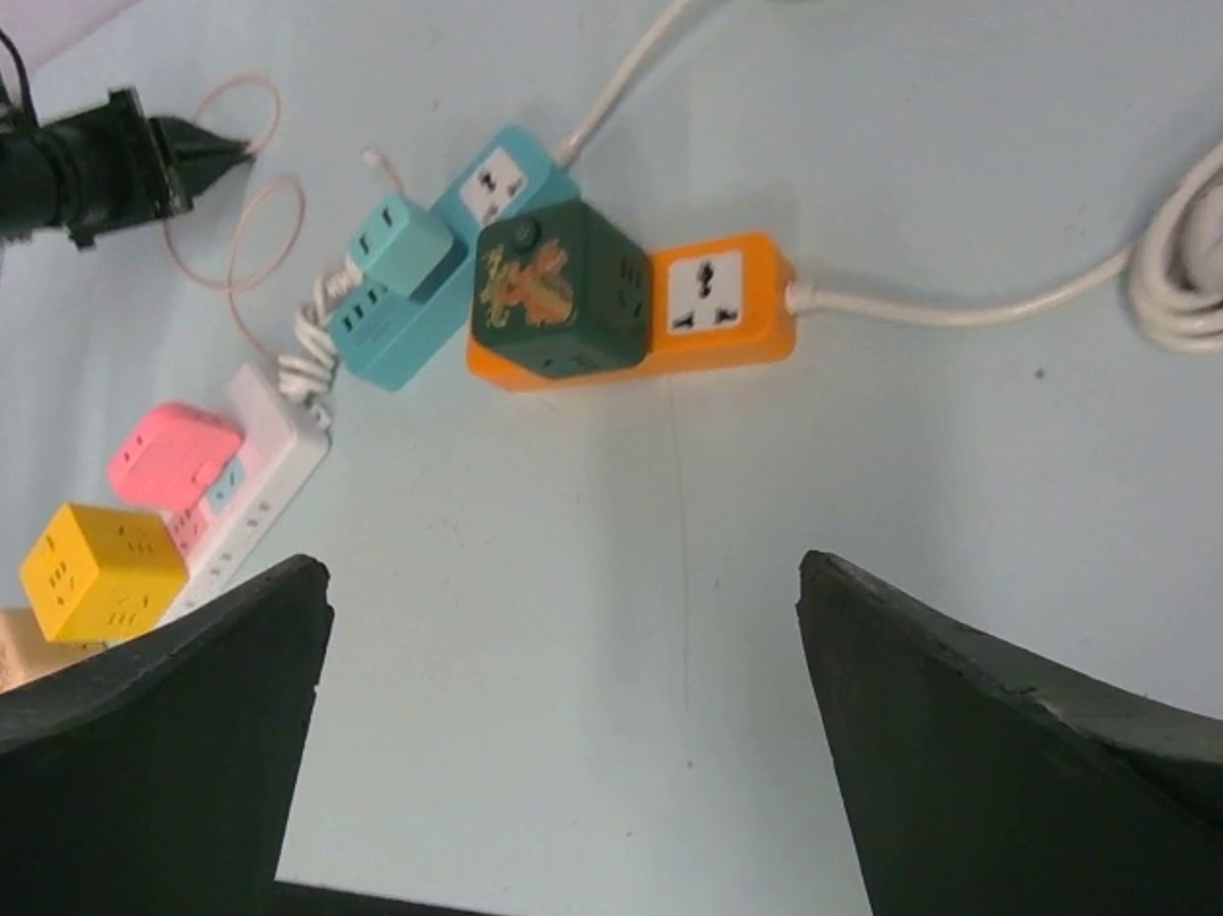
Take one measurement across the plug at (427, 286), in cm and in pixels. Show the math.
Physical size ≈ 15.9 cm
Edges: (350, 372), (546, 154)
Size in pixels = sqrt((546 - 350)^2 + (372 - 154)^2) = 293 px
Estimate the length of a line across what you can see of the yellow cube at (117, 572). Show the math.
Physical size ≈ 9.3 cm
Edges: (20, 572), (185, 572)
Size in pixels = 185 - 20 = 165 px
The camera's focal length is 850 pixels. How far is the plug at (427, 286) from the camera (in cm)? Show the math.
Distance from the camera = focal length * physical size / size in pixels = 850 * 15.9 / 293 = 46.1 cm
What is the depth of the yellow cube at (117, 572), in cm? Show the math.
Distance from the camera = focal length * physical size / size in pixels = 850 * 9.3 / 165 = 47.9 cm
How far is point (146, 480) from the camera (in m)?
0.478
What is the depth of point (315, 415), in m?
0.515
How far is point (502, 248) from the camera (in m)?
0.351
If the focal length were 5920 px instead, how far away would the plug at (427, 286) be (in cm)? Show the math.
Distance from the camera = focal length * physical size / size in pixels = 5920 * 15.9 / 293 = 321.3 cm
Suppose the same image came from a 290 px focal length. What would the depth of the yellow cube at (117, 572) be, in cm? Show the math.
Distance from the camera = focal length * physical size / size in pixels = 290 * 9.3 / 165 = 16.3 cm
